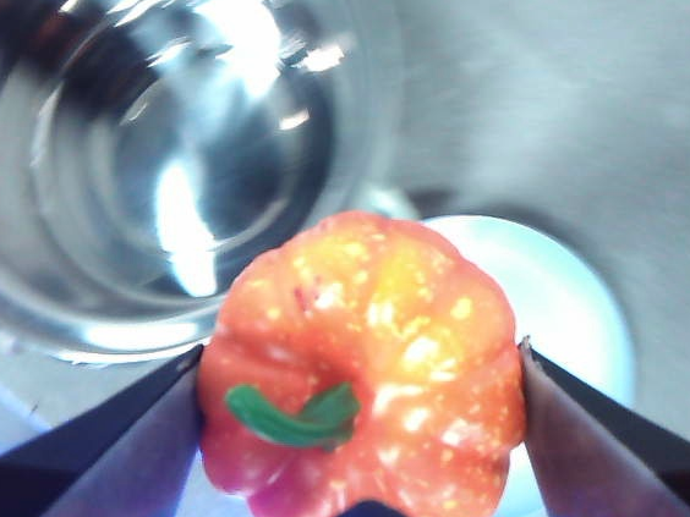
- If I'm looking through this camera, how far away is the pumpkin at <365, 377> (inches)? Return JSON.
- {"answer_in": 4}
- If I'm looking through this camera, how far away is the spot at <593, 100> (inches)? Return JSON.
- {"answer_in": 15}
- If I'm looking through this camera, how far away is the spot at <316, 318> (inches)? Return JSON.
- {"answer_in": 4}
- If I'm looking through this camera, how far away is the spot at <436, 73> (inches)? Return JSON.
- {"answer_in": 15}
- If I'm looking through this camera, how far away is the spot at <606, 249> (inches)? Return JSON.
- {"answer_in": 15}
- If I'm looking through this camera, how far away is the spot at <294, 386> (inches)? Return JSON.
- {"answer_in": 4}
